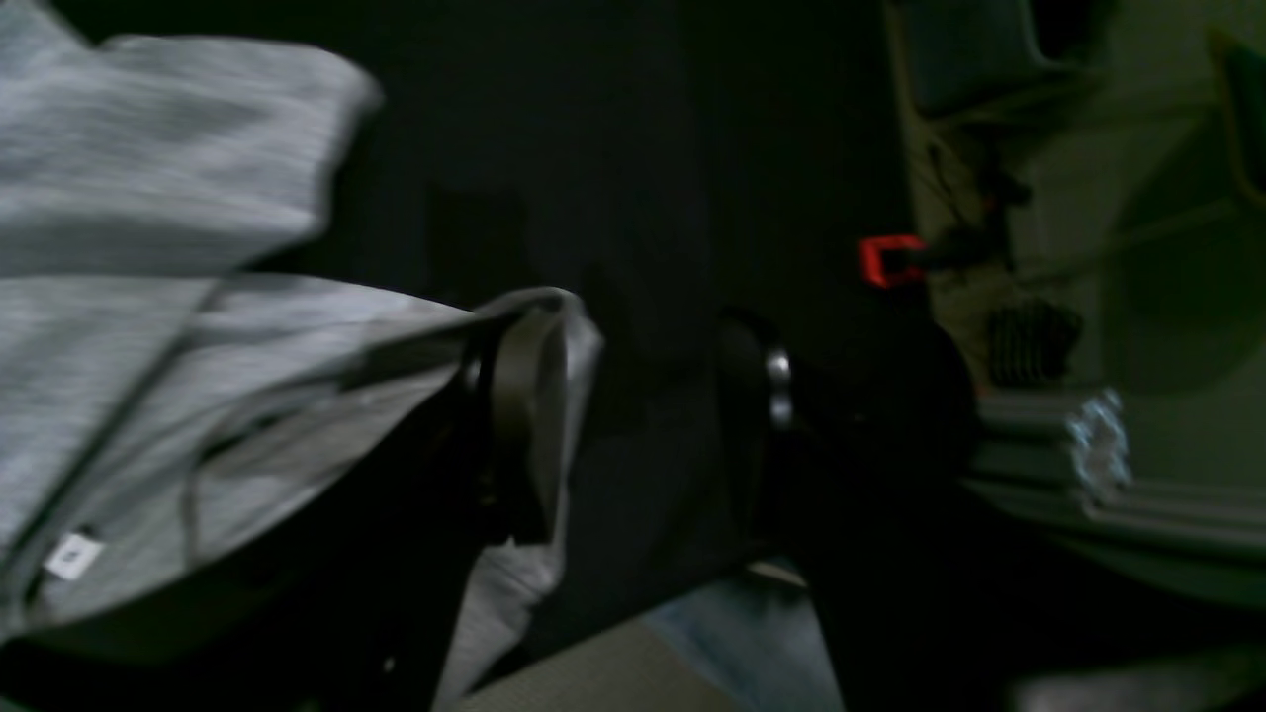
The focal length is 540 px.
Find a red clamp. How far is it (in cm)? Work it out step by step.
Location: (890, 270)
Edges: (891, 236), (895, 286)
Size in the image = sqrt((895 - 891)**2 + (286 - 236)**2) = 50 px
Real size ~ 3.7 cm
Depth = focal length * real size / size in the image = 540 * 3.7 / 50 = 40.0 cm
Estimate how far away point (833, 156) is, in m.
0.369
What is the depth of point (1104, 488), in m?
0.355
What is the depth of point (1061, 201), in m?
1.951
